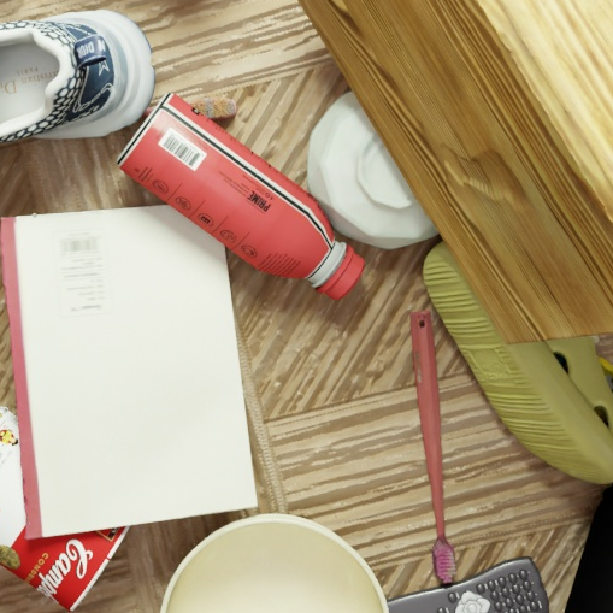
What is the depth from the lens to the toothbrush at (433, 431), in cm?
76.8
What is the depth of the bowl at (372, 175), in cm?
73.9
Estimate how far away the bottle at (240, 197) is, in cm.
73.8
